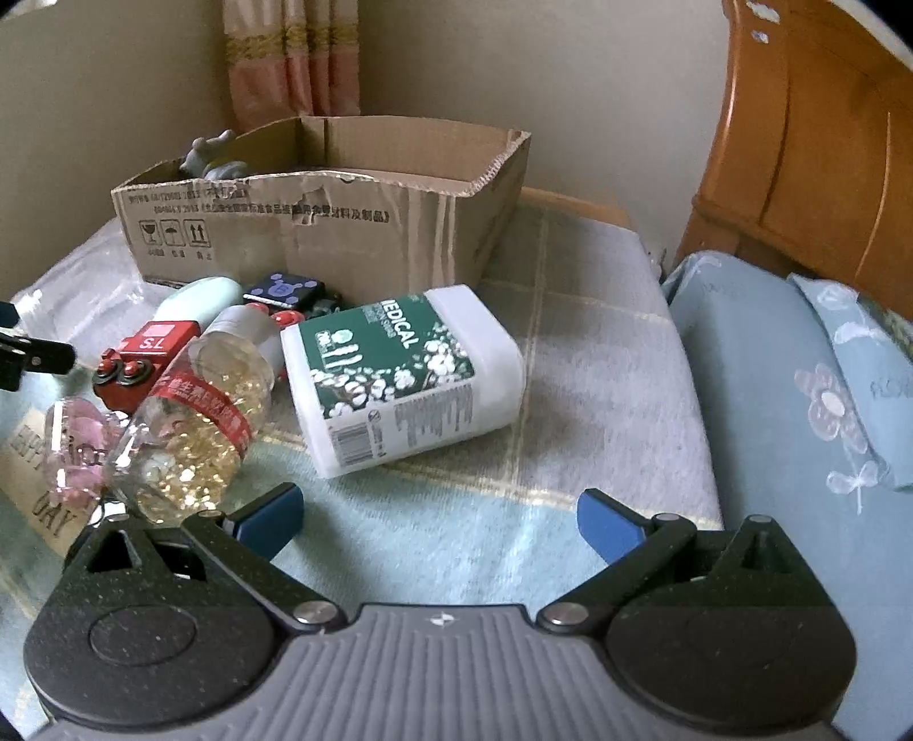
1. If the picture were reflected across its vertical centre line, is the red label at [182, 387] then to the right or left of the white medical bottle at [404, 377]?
right
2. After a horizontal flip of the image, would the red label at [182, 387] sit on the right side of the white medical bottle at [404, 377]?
yes
